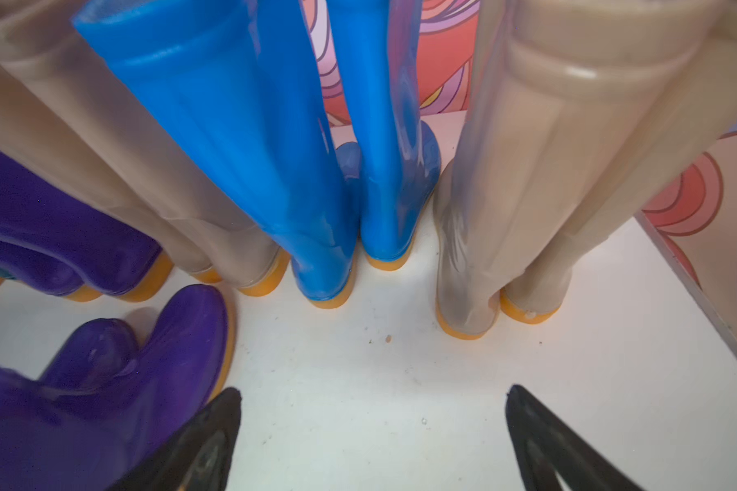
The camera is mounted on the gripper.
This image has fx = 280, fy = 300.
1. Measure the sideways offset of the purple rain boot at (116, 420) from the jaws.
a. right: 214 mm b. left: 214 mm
b
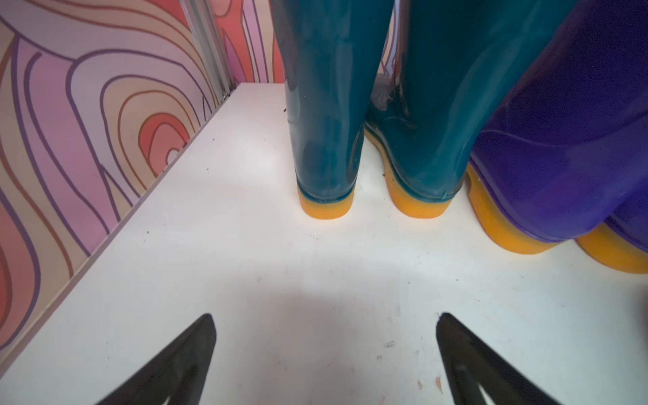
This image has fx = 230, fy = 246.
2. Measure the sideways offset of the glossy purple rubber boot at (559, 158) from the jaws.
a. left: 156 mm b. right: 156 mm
b
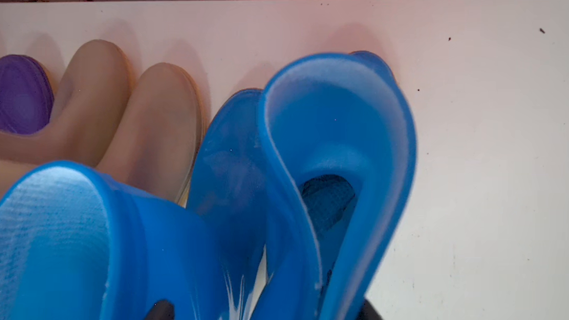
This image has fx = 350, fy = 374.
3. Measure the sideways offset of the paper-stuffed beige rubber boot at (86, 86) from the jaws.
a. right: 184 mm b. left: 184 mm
b
